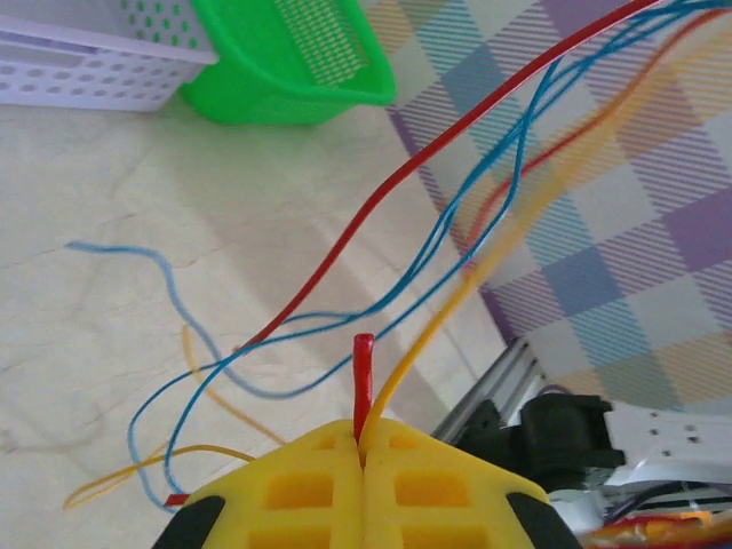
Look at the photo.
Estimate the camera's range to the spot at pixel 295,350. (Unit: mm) 379 mm
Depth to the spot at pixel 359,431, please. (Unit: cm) 8.3 cm
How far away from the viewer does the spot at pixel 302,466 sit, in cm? 7.2 cm
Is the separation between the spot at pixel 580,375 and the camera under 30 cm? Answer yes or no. no
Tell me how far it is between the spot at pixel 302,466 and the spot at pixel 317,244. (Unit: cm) 38.9 cm
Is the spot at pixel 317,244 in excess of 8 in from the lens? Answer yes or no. yes
